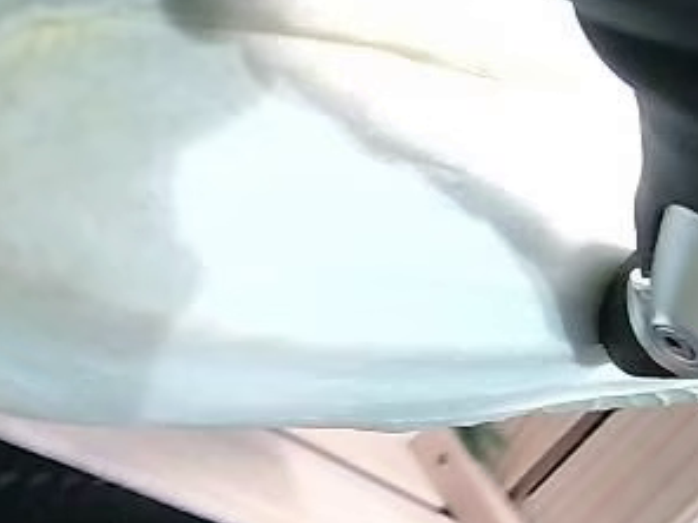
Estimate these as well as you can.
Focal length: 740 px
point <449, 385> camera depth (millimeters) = 113
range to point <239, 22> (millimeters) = 94
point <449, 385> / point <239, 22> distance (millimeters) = 61
